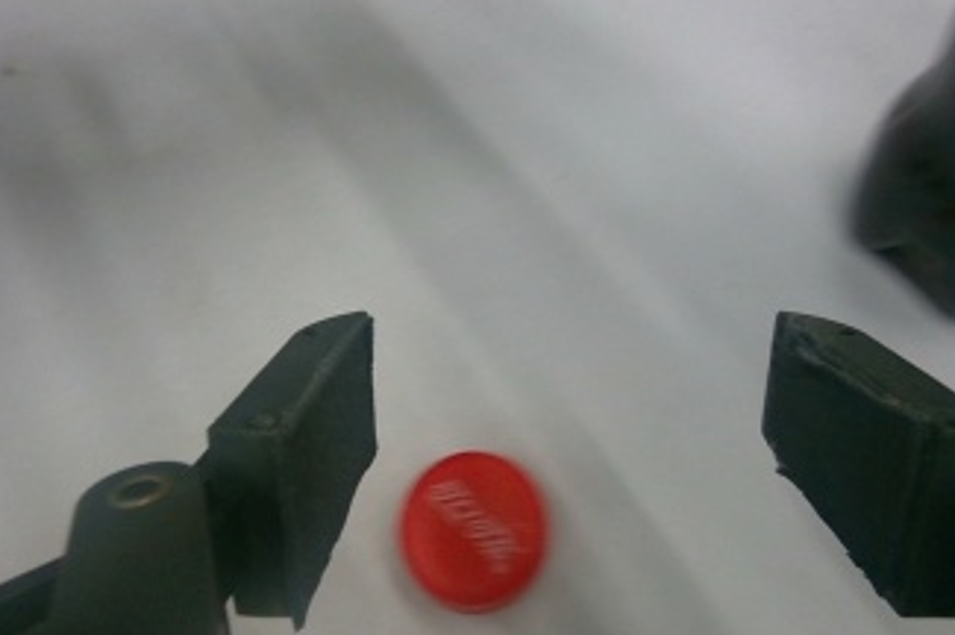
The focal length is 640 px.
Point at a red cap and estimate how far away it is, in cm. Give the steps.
Pixel: (474, 530)
Endpoints: (474, 454), (474, 610)
Span in the image = 610 − 454 = 156 px
Actual span ≈ 3.0 cm
Distance = focal length × actual span / span in the image = 640 × 3.0 / 156 = 12.3 cm
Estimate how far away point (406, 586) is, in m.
0.13
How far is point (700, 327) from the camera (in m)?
0.16
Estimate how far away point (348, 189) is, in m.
0.18
